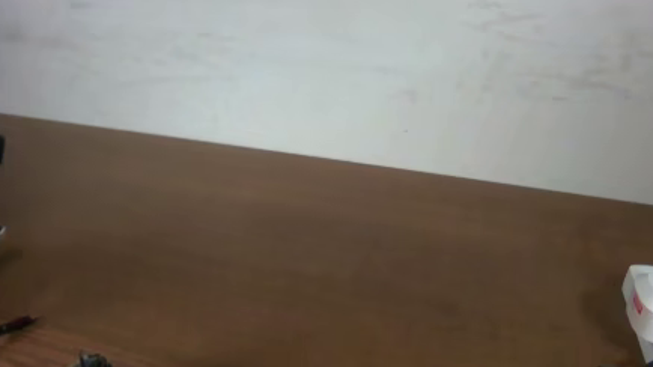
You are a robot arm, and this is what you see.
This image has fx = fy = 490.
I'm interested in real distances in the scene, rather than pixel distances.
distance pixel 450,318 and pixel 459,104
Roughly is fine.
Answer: About 296 millimetres.
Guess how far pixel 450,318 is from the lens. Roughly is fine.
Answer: About 374 millimetres.
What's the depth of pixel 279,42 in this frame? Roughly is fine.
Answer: About 620 millimetres.
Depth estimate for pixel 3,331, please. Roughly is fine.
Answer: About 355 millimetres.
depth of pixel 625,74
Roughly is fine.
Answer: About 517 millimetres.
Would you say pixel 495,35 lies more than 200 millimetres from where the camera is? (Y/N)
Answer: Y.
